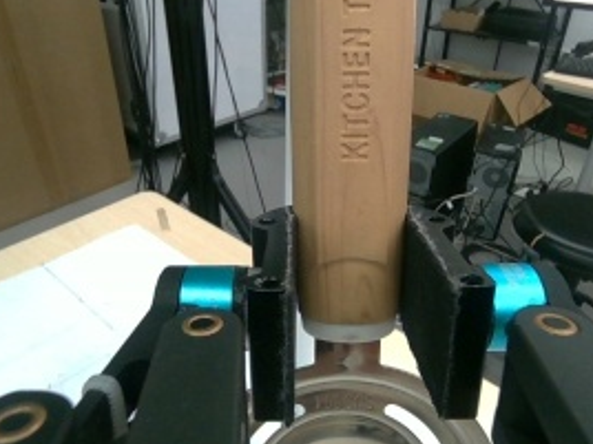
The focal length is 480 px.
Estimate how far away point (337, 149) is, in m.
0.093
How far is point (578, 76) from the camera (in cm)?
132.4
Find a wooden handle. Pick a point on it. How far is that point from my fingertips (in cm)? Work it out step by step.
Where the fingertips would meet: pixel (336, 257), depth ≈ 11.2 cm
Wooden handle: pixel (352, 1), depth ≈ 8.6 cm
Forward = object depth − fingertip depth = 8.6 − 11.2 = -2.6 cm
Right of the fingertips ≈ 0.1 cm
Down from the fingertips ≈ -4.8 cm
Distance = √(forward² + right² + down²) = √((-2.6)² + 0.1² + (-4.8)²) = 5.5 cm
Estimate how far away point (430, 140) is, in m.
1.659
